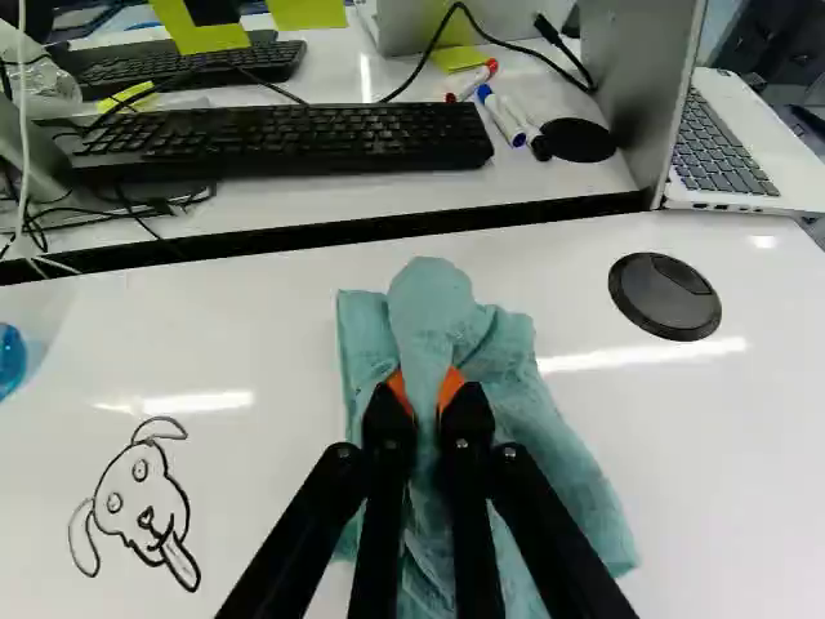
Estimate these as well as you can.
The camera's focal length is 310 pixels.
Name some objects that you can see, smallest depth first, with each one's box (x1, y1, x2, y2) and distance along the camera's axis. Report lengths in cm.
black round disc: [608, 253, 722, 342], 25.7 cm
yellow sticky note: [150, 0, 250, 55], 28.6 cm
black keyboard: [72, 103, 494, 184], 31.6 cm
black keyboard: [672, 88, 780, 197], 32.5 cm
silver laptop: [663, 67, 825, 217], 33.0 cm
black round disc: [541, 117, 616, 162], 35.8 cm
yellow sticky note: [97, 81, 155, 113], 36.8 cm
black keyboard: [72, 36, 307, 99], 43.1 cm
silver laptop: [354, 0, 575, 55], 43.4 cm
yellow sticky note: [431, 46, 489, 74], 45.6 cm

